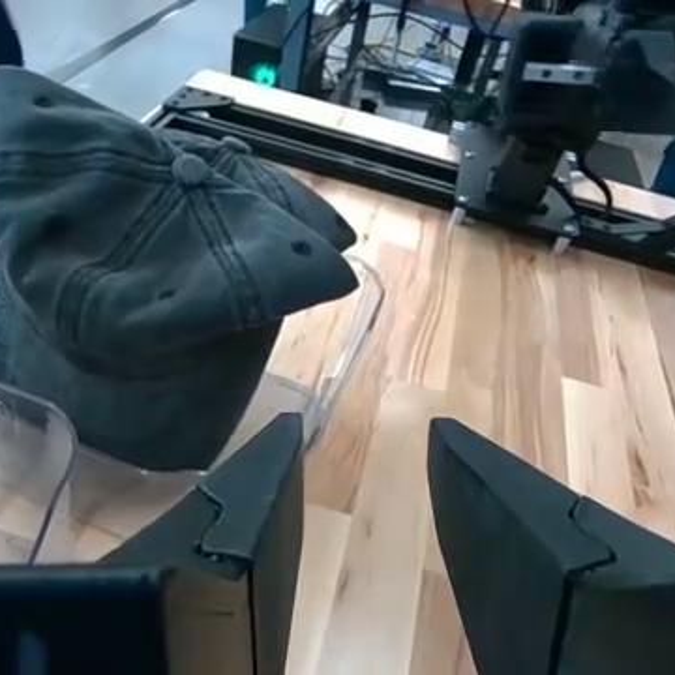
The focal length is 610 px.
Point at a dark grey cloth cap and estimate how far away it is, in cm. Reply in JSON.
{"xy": [134, 282], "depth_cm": 26.5}
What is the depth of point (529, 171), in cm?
59.7
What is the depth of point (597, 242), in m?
0.624
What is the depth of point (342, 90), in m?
2.399
